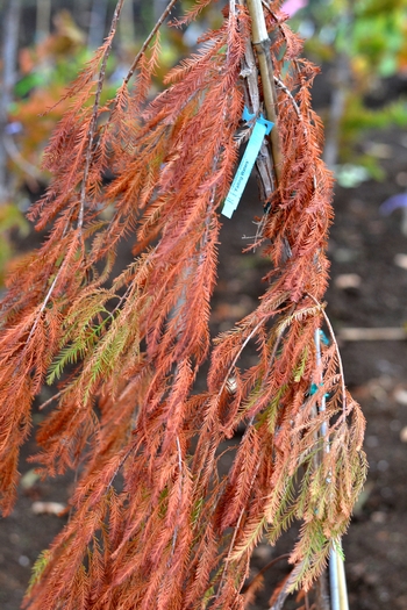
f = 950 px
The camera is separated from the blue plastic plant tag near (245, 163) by 103.5 centimeters.
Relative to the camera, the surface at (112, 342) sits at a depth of 99.1 centimeters.
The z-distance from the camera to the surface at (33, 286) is 105.4 centimeters.
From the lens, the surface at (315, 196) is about 99.3 centimeters away.
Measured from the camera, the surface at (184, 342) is 95.6 centimeters away.
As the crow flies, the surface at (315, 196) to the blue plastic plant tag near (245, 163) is 9.2 centimeters.
